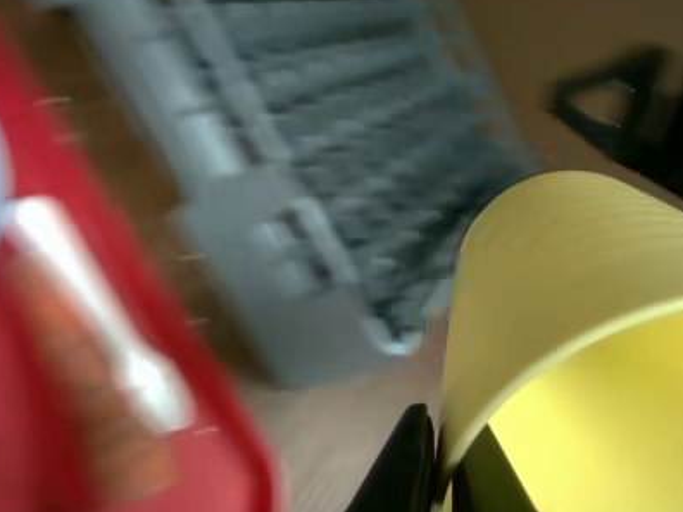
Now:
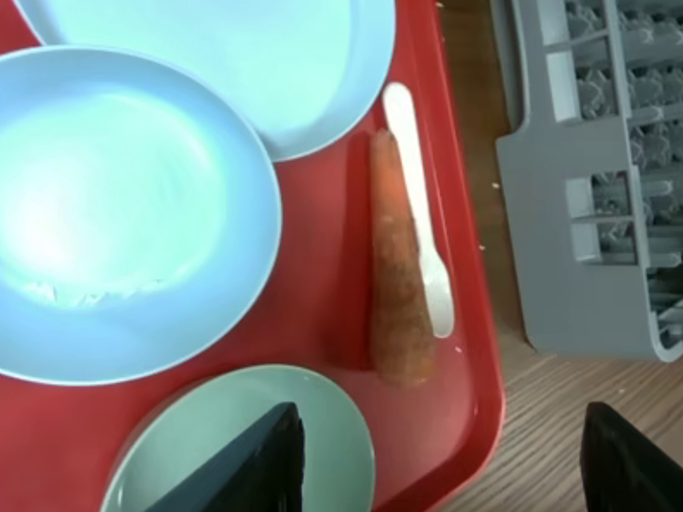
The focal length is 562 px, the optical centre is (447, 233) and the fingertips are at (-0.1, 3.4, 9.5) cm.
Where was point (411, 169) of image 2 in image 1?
[84, 276]
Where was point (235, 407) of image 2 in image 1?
out of view
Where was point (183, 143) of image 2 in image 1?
out of view
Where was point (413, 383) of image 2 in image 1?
[151, 495]
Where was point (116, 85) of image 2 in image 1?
out of view
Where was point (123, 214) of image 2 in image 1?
out of view
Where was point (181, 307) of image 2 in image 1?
out of view
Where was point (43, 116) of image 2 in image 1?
out of view
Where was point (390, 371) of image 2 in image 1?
[120, 494]
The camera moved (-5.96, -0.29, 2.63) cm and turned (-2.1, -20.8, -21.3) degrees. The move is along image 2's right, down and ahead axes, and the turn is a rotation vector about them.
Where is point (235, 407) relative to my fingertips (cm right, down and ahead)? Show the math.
Match in image 1: out of view, so can't triangulate
Depth: about 26.1 cm
Right of the camera = (x - centre x) * depth / focal length = (235 - 447) * 26.1 / 562 = -9.8 cm
Down from the camera = (y - centre y) * depth / focal length = (407 - 233) * 26.1 / 562 = 8.1 cm
From the fingertips = (right, down, depth) - fingertips = (-9.8, 8.1, 26.1) - (-0.1, 3.4, 9.5) = (-9.7, 4.7, 16.6) cm
Would closing now pinch that exact spot? no
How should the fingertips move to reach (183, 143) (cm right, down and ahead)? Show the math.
Match in image 1: out of view, so can't triangulate
Depth: about 23.9 cm
Right of the camera = (x - centre x) * depth / focal length = (183 - 447) * 23.9 / 562 = -11.2 cm
Down from the camera = (y - centre y) * depth / focal length = (143 - 233) * 23.9 / 562 = -3.8 cm
From the fingertips = (right, down, depth) - fingertips = (-11.2, -3.8, 23.9) - (-0.1, 3.4, 9.5) = (-11.1, -7.2, 14.4) cm
Would closing now pinch that exact spot? no
